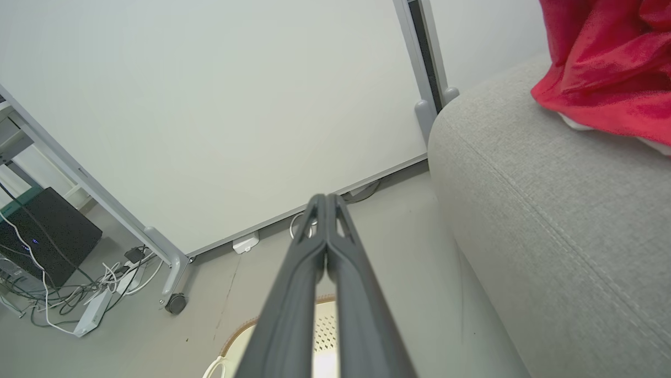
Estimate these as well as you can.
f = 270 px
In this picture, how far from the camera is the grey cushion at <557, 212>? Use centimetres. Roughly is fine. Number only.
22

Which of the spot at <352, 168> and the spot at <447, 177> is at the front, depth-wise?
spot at <447, 177>

Which of these is closer to the viewer: the spot at <446, 46> or the spot at <500, 78>?
spot at <500, 78>

The spot at <627, 183> is how far from the camera? Use centimetres. Roughly is fine. Number only.
20

Give me the range from the camera to the spot at <540, 101>. Use centimetres. Roughly is fine. Number only.
28

From this vantage point, how far off is the spot at <345, 38>? Use centimetres. Roughly is fine. Number only.
63

Now find how far the spot at <500, 78> is from the grey cushion at <557, 212>. Use centimetres. Roughly is fine. Number only.
28

